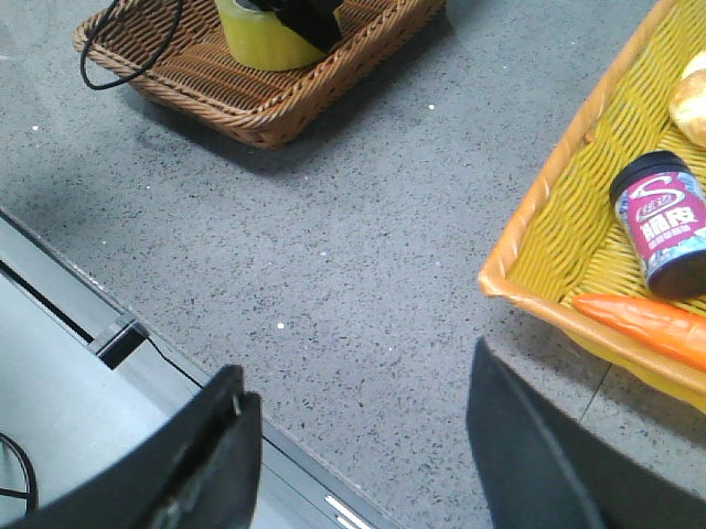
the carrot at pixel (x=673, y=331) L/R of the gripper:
Right.
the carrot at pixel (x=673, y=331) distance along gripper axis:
15.4 centimetres.
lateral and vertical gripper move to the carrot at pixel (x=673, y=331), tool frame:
16.3 centimetres to the right, 6.7 centimetres down.
